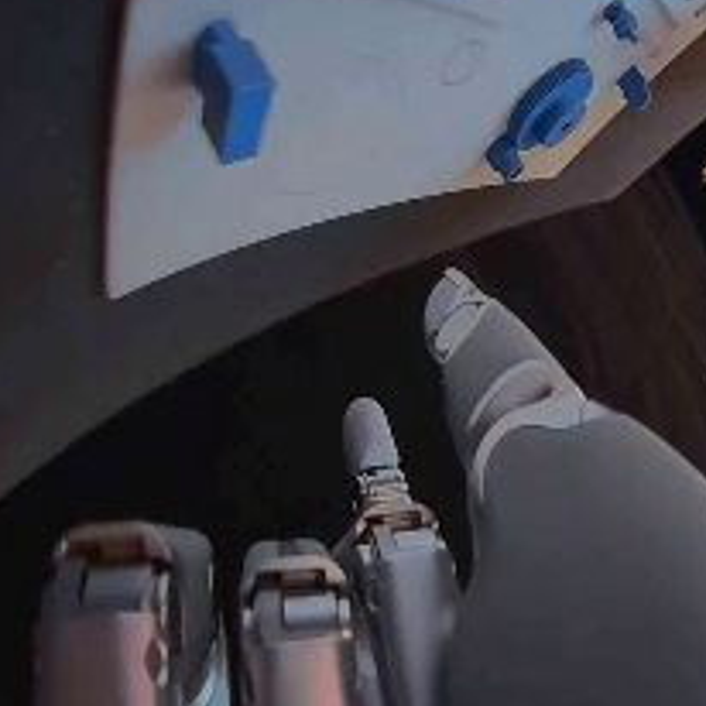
what is distance of the point at [299, 94] to the camera
Give it in m. Return JSON.
=> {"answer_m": 0.159}
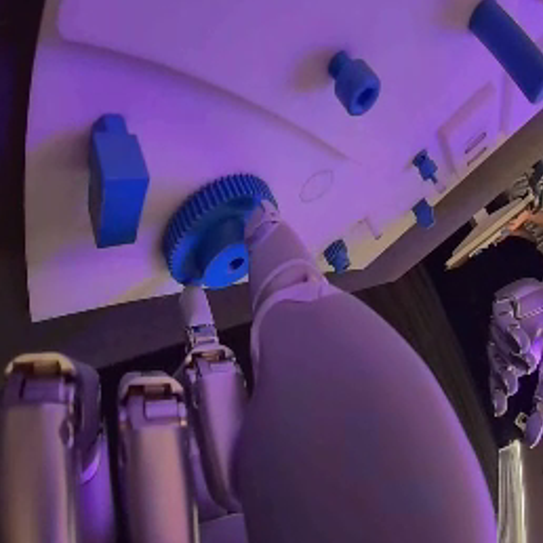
what is distance of the point at [299, 156] to the camera
Give it in m. Return JSON.
=> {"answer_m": 0.136}
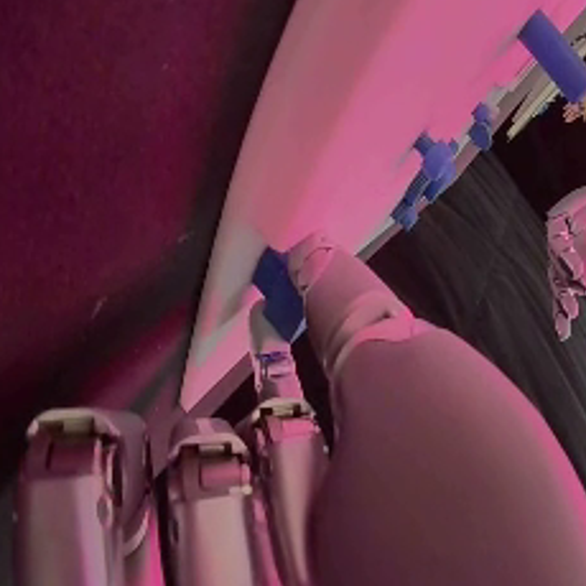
what is distance of the point at [521, 322] to the camera
Give it in m. Return JSON.
=> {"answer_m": 1.228}
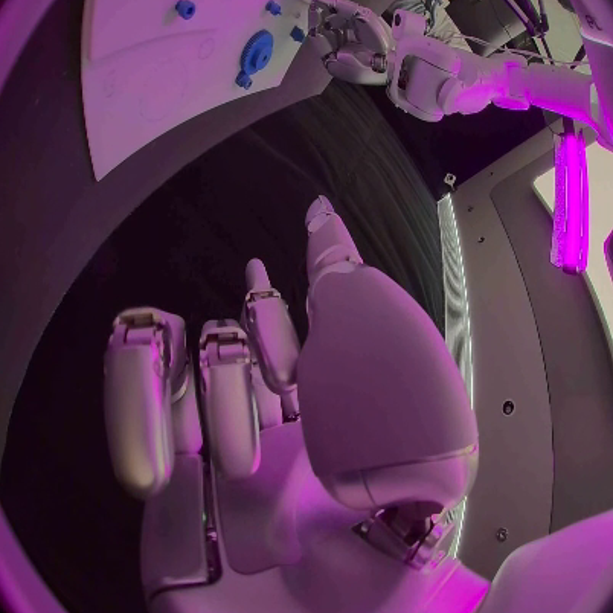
what is distance of the point at [363, 232] to the camera
Give it in m. Return JSON.
=> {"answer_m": 1.002}
